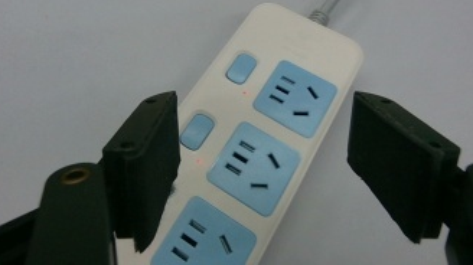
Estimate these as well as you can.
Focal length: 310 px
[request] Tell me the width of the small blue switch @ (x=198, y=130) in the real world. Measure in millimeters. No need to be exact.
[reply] 12
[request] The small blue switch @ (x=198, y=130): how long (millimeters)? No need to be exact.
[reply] 18
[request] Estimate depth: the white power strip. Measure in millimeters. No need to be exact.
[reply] 159
